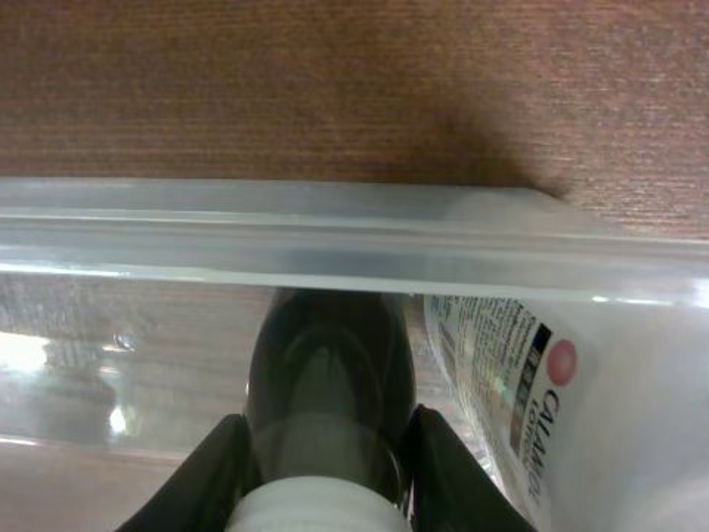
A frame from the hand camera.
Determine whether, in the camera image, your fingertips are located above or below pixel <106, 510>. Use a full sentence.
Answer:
In the camera image, the fingertips are above pixel <106, 510>.
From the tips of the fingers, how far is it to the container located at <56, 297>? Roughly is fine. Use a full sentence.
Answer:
From the fingertips, the distance to the container located at <56, 297> comes to 5 inches.
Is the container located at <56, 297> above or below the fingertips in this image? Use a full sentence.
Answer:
In the image, the container located at <56, 297> is above the fingertips.
